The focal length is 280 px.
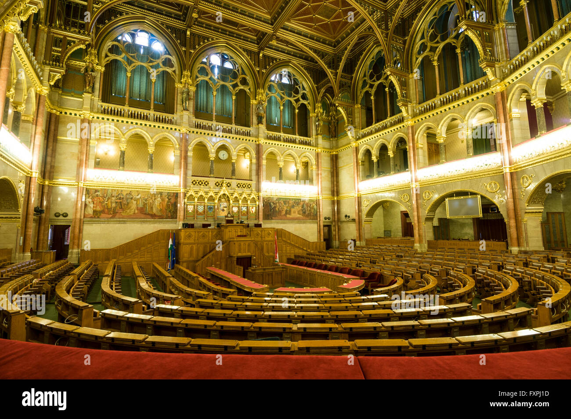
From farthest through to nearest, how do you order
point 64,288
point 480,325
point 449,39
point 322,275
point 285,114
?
1. point 285,114
2. point 449,39
3. point 322,275
4. point 64,288
5. point 480,325

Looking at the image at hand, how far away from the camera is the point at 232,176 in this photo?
19203 millimetres

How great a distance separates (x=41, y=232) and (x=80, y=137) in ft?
17.4

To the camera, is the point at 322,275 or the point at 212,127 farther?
the point at 212,127

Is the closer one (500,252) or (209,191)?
(500,252)

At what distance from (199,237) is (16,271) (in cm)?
779

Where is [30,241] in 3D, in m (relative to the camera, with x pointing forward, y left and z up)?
(11.77, 10.76, -1.33)

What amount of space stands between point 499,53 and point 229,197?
16158 mm

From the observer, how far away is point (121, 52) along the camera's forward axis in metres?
17.2

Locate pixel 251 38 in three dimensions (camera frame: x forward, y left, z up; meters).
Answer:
(19.89, 2.43, 12.18)

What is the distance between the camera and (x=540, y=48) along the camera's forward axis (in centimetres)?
1094

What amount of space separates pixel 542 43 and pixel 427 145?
9990 mm

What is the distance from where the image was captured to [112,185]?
1568 centimetres

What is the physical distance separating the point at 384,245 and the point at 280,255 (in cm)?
699

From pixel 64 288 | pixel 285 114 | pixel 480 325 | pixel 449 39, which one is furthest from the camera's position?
pixel 285 114

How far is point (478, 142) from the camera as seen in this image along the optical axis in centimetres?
1862

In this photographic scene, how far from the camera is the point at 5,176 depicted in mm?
9461

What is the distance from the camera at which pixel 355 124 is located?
21.4 metres

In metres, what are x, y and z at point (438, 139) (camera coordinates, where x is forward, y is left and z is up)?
(15.97, -8.74, 4.02)

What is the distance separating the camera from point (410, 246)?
57.0 ft

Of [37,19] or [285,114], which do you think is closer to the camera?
[37,19]

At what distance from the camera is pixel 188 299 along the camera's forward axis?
6.10m
